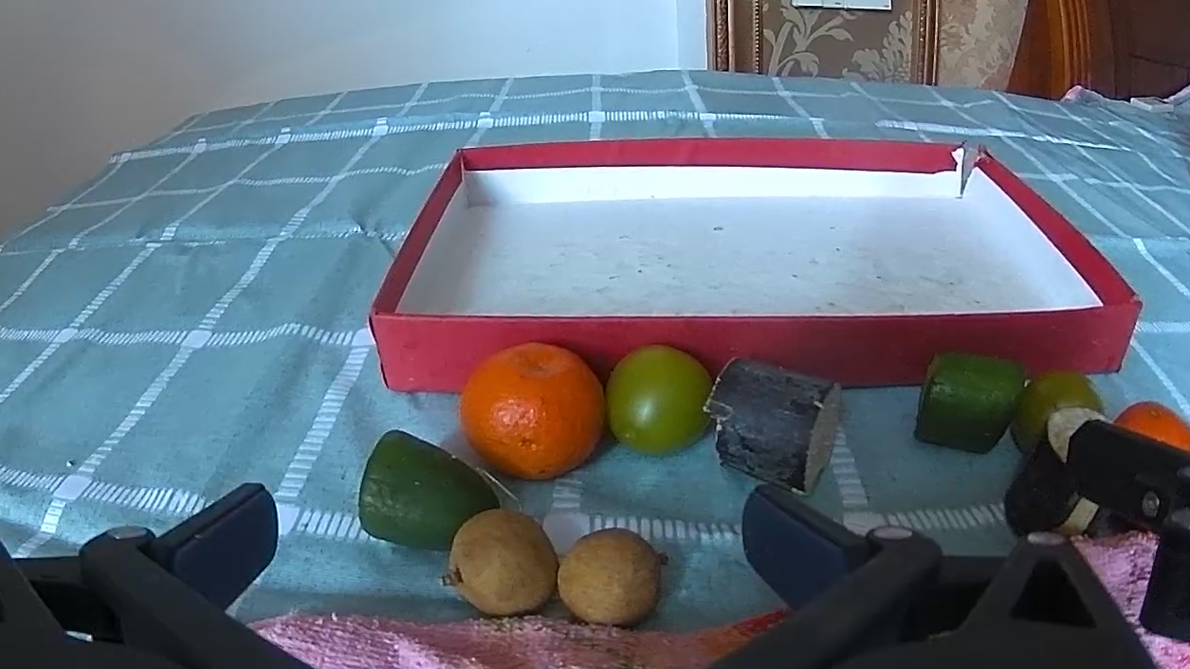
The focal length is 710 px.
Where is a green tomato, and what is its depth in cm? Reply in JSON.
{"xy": [657, 398], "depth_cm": 20.6}
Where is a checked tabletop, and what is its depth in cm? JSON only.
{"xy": [58, 323], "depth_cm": 33.2}
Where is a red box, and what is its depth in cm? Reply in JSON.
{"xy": [747, 342], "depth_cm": 22.5}
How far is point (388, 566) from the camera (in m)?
0.189
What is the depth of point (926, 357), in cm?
22.1
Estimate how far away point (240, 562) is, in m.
0.116
